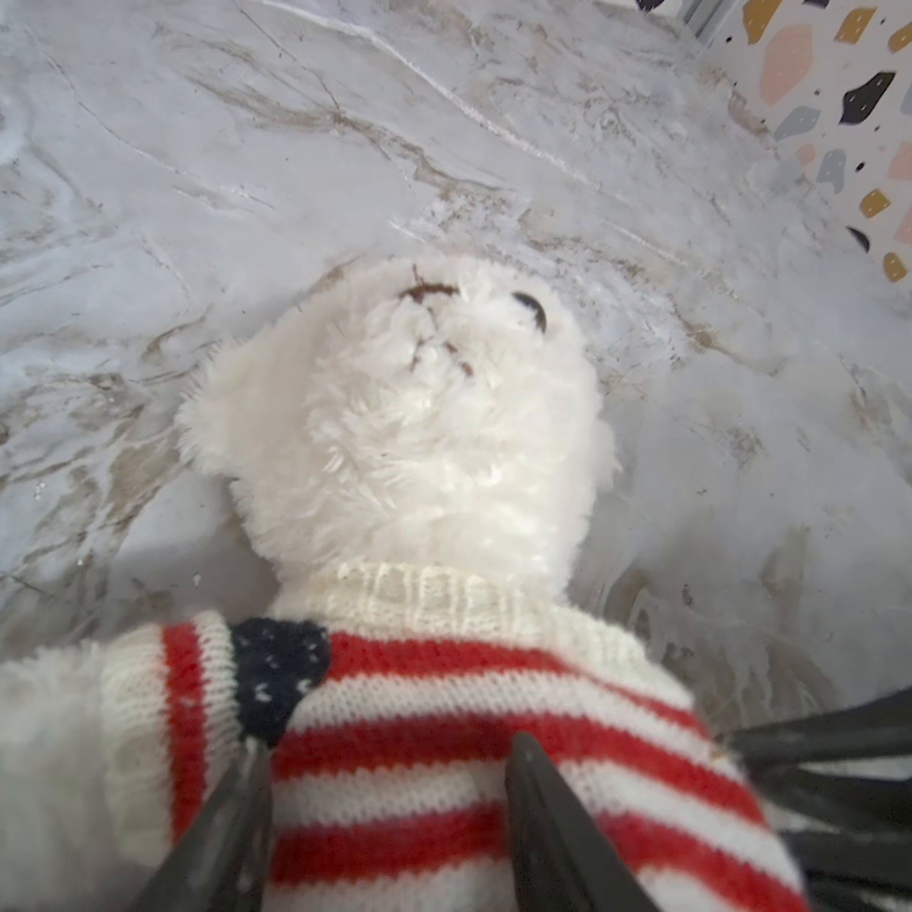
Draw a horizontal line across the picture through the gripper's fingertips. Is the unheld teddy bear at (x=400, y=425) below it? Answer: No.
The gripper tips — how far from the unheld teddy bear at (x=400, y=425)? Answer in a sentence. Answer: The unheld teddy bear at (x=400, y=425) is located 0.074 m from the end effector's fingertips.
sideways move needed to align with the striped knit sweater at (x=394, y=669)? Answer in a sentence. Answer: The side offset from the fingertips to the striped knit sweater at (x=394, y=669) works out to 0.002 m right.
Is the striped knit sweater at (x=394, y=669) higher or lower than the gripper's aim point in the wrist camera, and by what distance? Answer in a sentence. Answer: For the arm to point straight at the striped knit sweater at (x=394, y=669), its up/down shift in the gripper's own frame is 0.011 m up.
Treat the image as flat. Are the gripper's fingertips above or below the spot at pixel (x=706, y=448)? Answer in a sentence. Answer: The gripper's fingertips appear below the spot at pixel (x=706, y=448) in the image.
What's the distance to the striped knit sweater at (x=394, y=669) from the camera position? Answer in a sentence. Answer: The camera sees the striped knit sweater at (x=394, y=669) at a depth of 0.101 m.
